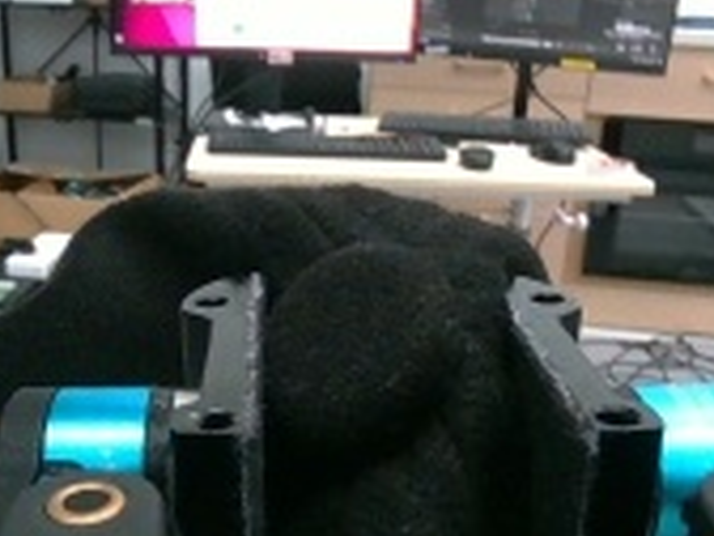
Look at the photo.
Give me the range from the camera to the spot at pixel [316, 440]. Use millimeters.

90

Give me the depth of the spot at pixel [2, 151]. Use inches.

132.2

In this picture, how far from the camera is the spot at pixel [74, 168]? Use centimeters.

333.7

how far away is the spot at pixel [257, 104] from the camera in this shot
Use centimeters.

197.9

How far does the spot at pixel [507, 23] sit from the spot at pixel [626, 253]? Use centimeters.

103.7

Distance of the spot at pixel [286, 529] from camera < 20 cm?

Yes

